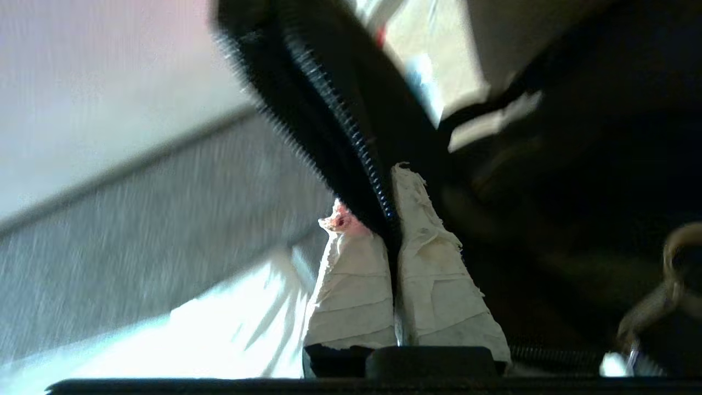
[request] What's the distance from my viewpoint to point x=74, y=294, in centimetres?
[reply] 62.9 cm
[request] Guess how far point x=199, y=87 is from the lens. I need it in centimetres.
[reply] 49.3 cm
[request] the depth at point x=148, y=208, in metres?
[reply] 0.650 m
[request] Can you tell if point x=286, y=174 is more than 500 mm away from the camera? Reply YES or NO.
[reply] YES
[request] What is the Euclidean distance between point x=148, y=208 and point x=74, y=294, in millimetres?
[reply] 197 mm
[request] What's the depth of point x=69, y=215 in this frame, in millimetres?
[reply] 622 mm
